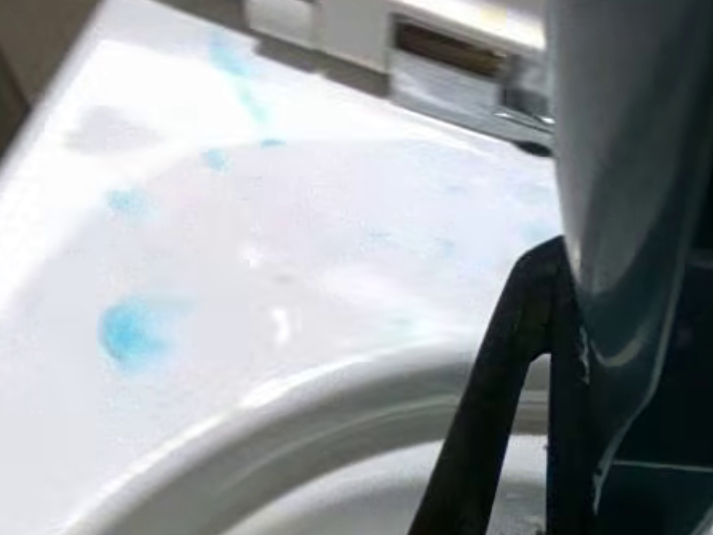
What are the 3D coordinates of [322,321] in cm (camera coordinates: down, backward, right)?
(1.3, -26.0, -0.7)

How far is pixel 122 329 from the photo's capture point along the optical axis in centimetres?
26.2

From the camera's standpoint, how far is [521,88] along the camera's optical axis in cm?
26.5

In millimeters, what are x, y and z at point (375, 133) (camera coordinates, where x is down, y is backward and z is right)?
(-35, -279, 6)

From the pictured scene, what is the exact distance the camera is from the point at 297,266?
26.6 cm

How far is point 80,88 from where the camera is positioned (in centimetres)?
29.3

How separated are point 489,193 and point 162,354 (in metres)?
0.091

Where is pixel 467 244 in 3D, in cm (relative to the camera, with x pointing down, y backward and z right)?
(-0.6, -26.5, 2.9)

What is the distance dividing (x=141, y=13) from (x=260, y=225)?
0.072 m

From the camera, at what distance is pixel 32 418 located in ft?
0.833

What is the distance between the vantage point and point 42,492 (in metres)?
0.246

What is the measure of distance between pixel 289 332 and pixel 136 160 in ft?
0.204

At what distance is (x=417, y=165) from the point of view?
274 mm

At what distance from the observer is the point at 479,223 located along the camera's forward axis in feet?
0.877

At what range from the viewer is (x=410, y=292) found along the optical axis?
26.1cm
